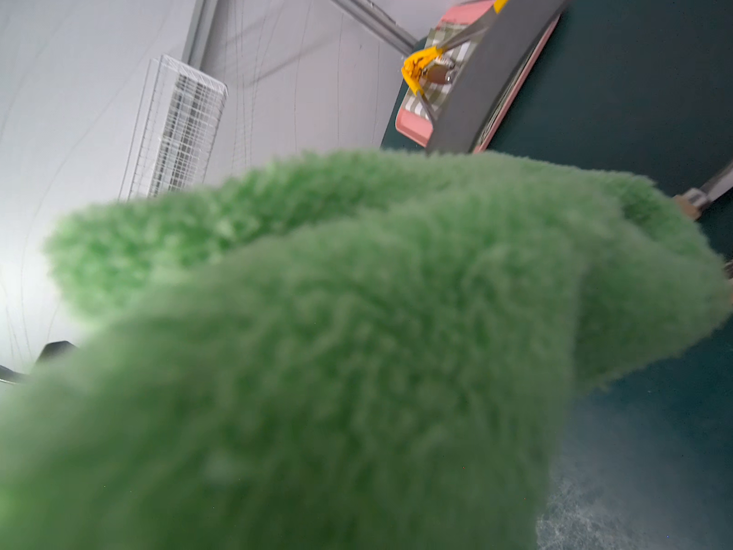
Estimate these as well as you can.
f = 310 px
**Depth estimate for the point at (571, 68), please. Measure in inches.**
~13.4 in.

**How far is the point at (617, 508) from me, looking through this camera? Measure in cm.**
~22.3 cm.

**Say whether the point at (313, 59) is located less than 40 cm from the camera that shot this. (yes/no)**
No.

